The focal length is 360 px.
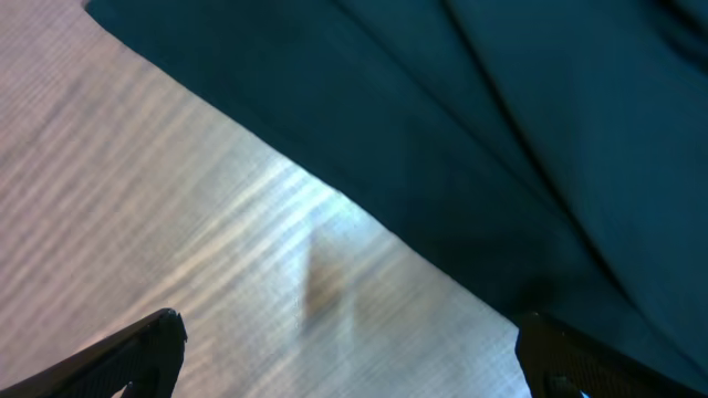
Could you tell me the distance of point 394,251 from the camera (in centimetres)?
18.4

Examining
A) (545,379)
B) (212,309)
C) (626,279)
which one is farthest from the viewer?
(212,309)

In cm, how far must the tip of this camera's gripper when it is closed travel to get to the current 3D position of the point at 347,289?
9.3

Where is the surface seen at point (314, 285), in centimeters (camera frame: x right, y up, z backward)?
(-1.9, -4.6, -18.9)

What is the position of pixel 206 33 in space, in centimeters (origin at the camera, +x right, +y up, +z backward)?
(-7.8, 8.9, -19.3)

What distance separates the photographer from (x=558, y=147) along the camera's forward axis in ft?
0.550

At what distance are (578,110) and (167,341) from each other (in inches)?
7.47

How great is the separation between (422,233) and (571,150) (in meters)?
0.080

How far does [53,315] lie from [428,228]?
22.1 centimetres

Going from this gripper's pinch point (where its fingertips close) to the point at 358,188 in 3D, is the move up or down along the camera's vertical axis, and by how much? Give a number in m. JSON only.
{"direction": "up", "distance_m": 0.039}

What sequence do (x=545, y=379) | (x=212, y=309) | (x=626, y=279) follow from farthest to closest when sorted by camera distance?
1. (x=212, y=309)
2. (x=626, y=279)
3. (x=545, y=379)

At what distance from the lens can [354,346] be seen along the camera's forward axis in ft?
0.609

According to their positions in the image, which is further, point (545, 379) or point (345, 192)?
point (345, 192)

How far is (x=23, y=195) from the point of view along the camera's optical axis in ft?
0.694

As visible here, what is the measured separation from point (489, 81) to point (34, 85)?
258 millimetres

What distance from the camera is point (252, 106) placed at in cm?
19.3

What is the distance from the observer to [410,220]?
0.595ft

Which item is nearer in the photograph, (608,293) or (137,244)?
(608,293)

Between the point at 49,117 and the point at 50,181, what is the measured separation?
0.125 feet

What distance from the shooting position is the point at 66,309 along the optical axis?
0.207 meters

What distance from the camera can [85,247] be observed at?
8.10 inches

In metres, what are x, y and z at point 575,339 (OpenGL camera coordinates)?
(0.046, -0.029, -0.073)

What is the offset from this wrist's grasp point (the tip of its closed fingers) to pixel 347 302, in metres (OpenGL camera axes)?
(-0.001, -0.020, -0.092)

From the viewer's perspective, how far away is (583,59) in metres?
0.170

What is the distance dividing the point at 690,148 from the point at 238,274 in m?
0.230

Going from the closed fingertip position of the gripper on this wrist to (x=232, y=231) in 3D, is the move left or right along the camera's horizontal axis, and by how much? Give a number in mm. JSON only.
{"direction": "left", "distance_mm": 64}

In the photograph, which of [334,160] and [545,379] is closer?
[545,379]
